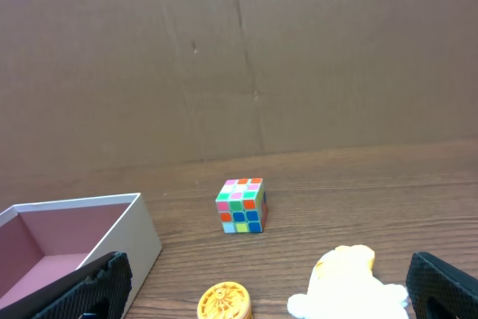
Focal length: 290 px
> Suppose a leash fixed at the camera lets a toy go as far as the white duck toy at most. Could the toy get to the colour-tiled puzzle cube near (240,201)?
No
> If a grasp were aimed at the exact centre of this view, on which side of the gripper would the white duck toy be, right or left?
Right
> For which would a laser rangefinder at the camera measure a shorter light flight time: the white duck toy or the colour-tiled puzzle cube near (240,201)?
The white duck toy
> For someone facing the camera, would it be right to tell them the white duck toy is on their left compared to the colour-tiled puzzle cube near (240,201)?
Yes
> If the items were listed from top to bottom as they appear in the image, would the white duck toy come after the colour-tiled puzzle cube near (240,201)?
Yes
